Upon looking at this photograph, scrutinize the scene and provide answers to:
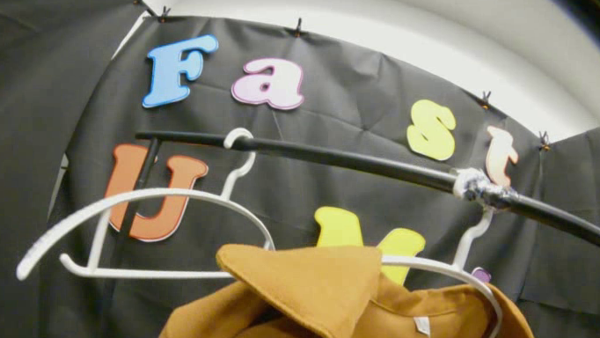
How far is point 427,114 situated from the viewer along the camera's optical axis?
786 mm

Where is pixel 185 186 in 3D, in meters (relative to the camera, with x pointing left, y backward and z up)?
(0.277, -0.651, -0.041)

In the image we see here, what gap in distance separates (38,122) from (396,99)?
994mm

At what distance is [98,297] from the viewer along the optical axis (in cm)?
56.0

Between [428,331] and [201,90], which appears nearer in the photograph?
[428,331]

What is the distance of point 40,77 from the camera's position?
1.584 feet

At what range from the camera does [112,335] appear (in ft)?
1.734

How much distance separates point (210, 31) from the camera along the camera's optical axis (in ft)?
2.737

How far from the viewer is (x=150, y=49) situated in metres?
0.778

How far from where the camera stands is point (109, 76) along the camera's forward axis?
69.7 centimetres

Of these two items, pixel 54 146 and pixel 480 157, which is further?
pixel 480 157

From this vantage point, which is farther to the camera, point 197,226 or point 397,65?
point 397,65

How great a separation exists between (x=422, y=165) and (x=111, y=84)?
0.932 meters

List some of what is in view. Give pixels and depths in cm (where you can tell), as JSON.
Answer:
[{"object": "tan-brown garment", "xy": [332, 294]}, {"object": "black upright post", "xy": [106, 311]}, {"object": "empty white hanger", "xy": [138, 231]}, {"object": "black rail", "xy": [349, 160], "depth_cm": 22.8}]

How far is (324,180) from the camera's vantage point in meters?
0.710

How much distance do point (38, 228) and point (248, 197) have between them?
599 millimetres

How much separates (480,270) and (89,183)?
3.714 ft

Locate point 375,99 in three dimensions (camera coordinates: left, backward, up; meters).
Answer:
(-0.223, -0.793, 0.236)
